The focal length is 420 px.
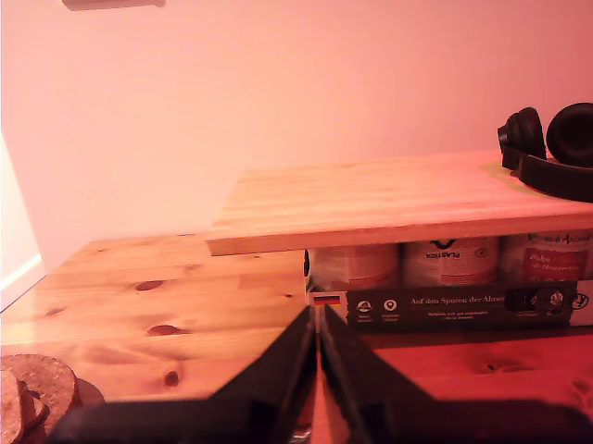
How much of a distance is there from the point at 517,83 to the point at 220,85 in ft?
1.563

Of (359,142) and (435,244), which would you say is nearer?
(435,244)

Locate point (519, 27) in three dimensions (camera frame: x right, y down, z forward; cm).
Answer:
(32.6, -31.3, 64.6)

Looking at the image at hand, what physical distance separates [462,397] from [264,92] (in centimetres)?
53.7

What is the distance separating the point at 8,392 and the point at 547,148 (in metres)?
0.550

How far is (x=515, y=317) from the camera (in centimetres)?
40.8

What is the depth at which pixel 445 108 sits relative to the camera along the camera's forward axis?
2.269 feet

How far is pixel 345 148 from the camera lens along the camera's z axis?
717mm

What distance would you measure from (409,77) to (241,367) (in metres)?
0.517

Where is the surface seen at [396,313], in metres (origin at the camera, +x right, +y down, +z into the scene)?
(0.090, 0.083, 0.422)

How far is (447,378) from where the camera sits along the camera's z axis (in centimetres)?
35.6

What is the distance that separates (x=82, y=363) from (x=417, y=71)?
61.4 centimetres

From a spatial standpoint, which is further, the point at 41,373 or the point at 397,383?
the point at 41,373

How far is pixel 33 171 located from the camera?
0.743 m

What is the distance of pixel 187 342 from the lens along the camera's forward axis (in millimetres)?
454

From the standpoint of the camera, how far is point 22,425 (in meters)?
0.315

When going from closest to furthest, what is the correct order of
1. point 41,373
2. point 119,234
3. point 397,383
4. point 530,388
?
point 397,383
point 530,388
point 41,373
point 119,234

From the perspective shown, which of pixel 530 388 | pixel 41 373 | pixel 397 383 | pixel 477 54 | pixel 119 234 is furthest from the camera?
pixel 119 234

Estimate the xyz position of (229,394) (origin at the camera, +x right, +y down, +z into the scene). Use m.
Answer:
(-0.015, 0.032, 0.081)

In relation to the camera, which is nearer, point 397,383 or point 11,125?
point 397,383

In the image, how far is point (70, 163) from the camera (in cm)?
73.7

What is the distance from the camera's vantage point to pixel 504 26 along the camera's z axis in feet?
2.118

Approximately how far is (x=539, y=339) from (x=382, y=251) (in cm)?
16.3
